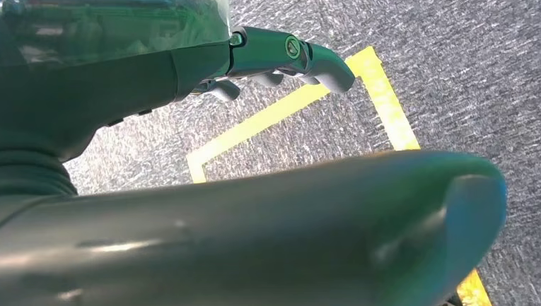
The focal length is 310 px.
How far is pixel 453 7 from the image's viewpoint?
42.6cm

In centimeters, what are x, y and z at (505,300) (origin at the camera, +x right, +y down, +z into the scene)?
(31.7, 19.9, 40.8)

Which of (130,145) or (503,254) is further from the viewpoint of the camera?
(130,145)

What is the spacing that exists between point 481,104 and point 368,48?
0.585ft

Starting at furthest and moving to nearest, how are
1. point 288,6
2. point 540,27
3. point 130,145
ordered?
point 130,145, point 288,6, point 540,27

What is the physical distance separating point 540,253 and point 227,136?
1.690 ft

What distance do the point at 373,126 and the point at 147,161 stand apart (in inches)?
20.64

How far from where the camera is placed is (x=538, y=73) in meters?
0.385

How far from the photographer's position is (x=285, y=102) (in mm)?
553

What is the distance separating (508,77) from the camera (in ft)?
1.310

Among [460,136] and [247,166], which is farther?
[247,166]

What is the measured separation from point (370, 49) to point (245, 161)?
297mm

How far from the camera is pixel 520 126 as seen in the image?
0.395 m

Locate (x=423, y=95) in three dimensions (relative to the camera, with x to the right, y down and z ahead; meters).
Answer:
(0.224, -0.085, 0.447)

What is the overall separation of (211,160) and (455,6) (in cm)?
48.7

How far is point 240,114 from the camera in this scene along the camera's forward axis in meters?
0.601

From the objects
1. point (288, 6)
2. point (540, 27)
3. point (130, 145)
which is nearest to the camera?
point (540, 27)

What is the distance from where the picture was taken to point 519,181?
39.7 centimetres

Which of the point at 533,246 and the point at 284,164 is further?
the point at 284,164

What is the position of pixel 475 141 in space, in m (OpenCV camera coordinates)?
(0.282, -0.016, 0.419)

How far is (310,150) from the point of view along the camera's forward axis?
53.5 cm

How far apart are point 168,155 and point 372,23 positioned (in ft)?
1.624

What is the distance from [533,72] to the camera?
0.387 m
